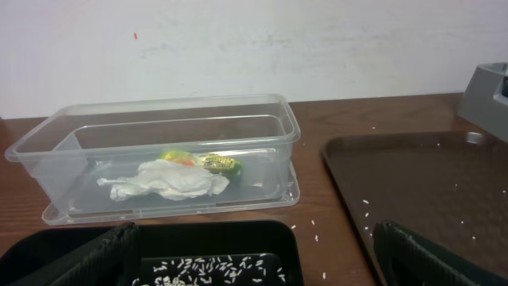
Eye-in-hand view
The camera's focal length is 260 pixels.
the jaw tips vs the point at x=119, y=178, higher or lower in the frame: lower
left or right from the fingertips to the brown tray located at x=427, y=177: right
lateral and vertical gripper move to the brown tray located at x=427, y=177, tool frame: 24.5 cm right and 13.1 cm down
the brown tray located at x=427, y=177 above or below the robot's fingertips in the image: above
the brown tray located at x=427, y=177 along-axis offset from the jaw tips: 23.5 cm
